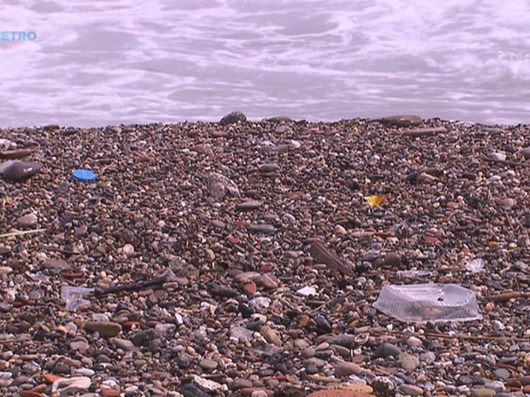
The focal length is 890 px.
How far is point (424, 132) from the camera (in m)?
5.141
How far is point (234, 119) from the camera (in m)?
5.512
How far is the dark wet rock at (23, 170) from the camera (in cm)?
426.2
